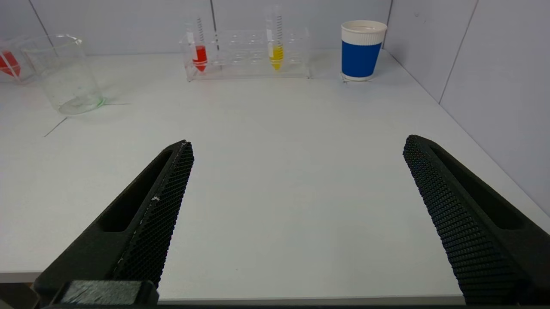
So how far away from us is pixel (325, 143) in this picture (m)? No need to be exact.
0.37 m

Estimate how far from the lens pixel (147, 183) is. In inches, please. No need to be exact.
4 in

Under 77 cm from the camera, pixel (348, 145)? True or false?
true

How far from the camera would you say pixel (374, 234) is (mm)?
254 mm

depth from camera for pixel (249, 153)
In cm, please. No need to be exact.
35 cm

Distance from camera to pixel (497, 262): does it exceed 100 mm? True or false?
false

